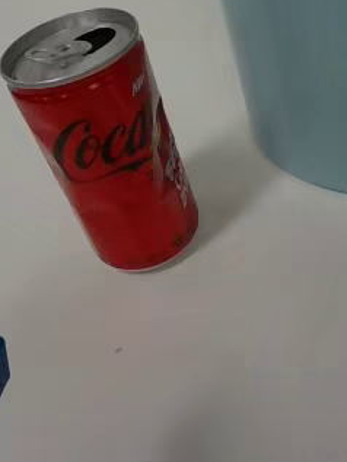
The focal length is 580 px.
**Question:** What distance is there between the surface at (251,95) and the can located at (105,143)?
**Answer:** It comes to 9.2 centimeters.

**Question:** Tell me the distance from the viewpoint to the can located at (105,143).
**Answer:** About 20.9 centimeters.

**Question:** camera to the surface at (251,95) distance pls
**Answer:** It's 26.9 centimeters away.

